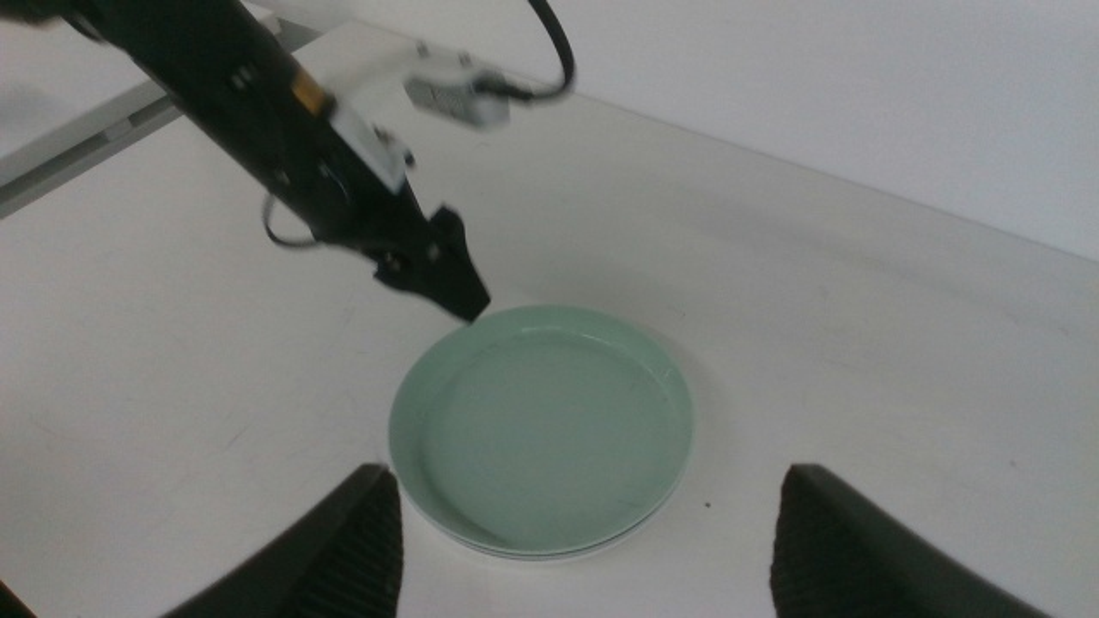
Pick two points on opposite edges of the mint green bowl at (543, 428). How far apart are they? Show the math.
Actual size ≈ 18.6 cm
Edge pixels: (390, 432), (691, 432)
Size in pixels = 691 − 390 = 301 px
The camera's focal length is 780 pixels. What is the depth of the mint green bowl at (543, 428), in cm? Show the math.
Distance from the camera = focal length × actual size / size in pixels = 780 × 18.6 / 301 = 48.2 cm
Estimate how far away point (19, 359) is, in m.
0.567
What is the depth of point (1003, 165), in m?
0.589
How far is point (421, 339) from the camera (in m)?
0.553
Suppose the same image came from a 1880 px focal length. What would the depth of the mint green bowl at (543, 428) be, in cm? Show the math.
Distance from the camera = focal length × actual size / size in pixels = 1880 × 18.6 / 301 = 116.2 cm
